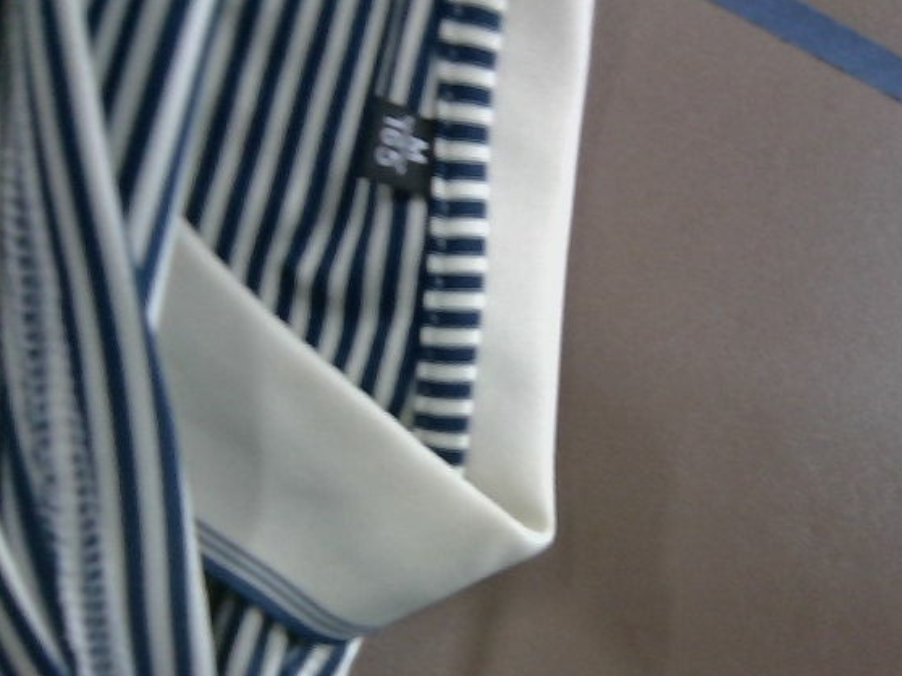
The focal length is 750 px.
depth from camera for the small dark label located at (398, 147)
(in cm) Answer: 13.0 cm
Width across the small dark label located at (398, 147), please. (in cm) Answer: 1.1 cm
